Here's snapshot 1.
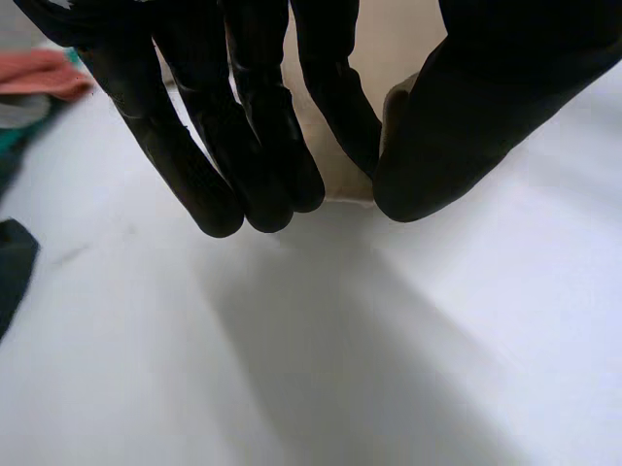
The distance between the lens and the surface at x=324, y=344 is 16.7 cm.
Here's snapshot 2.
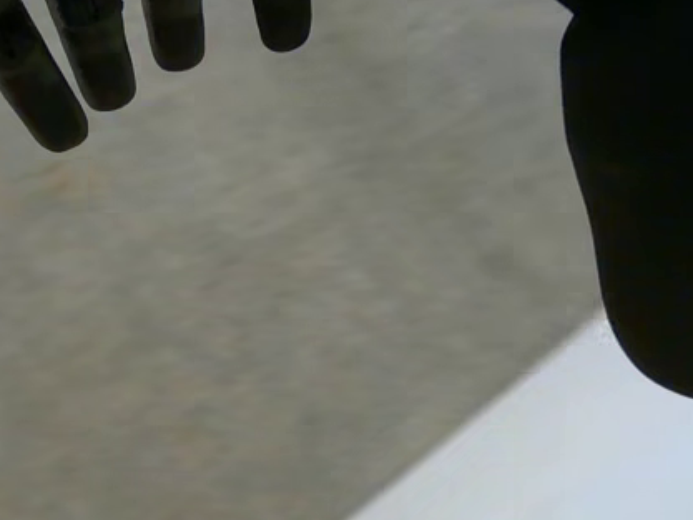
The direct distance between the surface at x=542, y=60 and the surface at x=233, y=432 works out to 46.8 cm.
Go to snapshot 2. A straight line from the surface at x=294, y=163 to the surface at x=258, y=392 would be 20.9 cm long.
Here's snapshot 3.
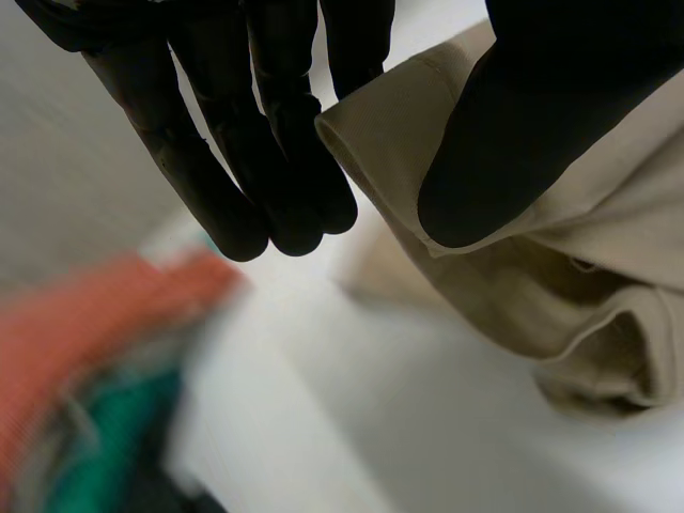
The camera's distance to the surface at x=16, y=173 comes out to 55.2 cm.
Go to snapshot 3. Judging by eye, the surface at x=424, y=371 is 25.5 cm from the camera.
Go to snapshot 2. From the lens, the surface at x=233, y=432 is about 57.5 cm away.
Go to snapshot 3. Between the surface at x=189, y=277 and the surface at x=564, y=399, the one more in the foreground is the surface at x=564, y=399.
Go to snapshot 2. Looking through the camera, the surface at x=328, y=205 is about 59.4 cm away.
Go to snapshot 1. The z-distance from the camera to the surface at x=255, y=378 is 16.8 cm.
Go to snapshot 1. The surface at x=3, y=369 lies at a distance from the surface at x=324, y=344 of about 18.8 cm.
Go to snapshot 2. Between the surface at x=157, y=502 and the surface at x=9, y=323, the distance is 20.3 cm.
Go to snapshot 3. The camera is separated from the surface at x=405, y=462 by 22.3 cm.
